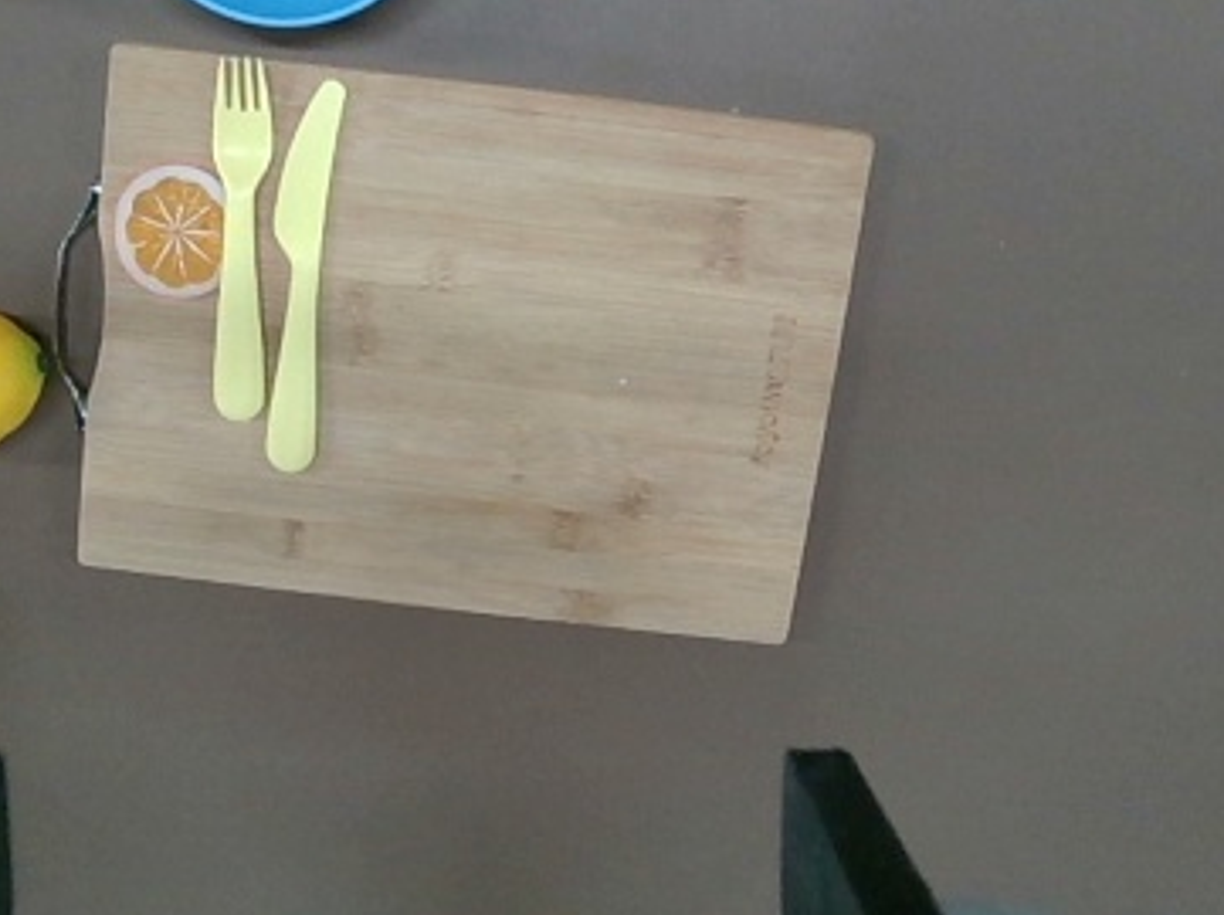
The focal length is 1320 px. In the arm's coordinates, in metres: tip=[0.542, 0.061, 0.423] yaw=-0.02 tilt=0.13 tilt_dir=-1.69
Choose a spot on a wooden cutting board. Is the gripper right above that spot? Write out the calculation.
Wooden cutting board: pixel (588, 293)
Where the gripper would land: (470, 222)
Gap right in the picture ≈ 0.052 m
Gap up in the picture ≈ -0.033 m
Picture right, in the arm's axes = (cos(yaw), sin(yaw)) = (cos(-0.02), sin(-0.02)) = (1.000, -0.020)
Picture up, in the arm's axes = (-sin(yaw), cos(yaw)) = (0.020, 1.000)
Move = gap right × picture right + gap up × picture up = 0.052 × (1.000, -0.020) + (-0.033) × (0.020, 1.000) = (0.051, -0.034) m
Target = tip + move = (0.542, 0.061) + (0.051, -0.034) = (0.593, 0.027) m
Distance to move = √(0.051² + (-0.034)²) = 0.061 m
Lined up (within 0.02 m)? 0.061 ≥ 0.02, so no
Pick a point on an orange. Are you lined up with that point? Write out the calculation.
Orange: pixel (167, 225)
Where the gripper would land: (470, 222)
Gap right in the picture ≈ -0.130 m
Gap up in the picture ≈ 0.001 m
Picture right, in the arm's axes = (cos(yaw), sin(yaw)) = (cos(-0.02), sin(-0.02)) = (1.000, -0.020)
Picture up, in the arm's axes = (-sin(yaw), cos(yaw)) = (0.020, 1.000)
Move = gap right × picture right + gap up × picture up = -0.130 × (1.000, -0.020) + 0.001 × (0.020, 1.000) = (-0.130, 0.004) m
Target = tip + move = (0.542, 0.061) + (-0.130, 0.004) = (0.412, 0.065) m
Distance to move = √((-0.130)² + 0.004²) = 0.130 m
Lined up (within 0.02 m)? 0.130 ≥ 0.02, so no
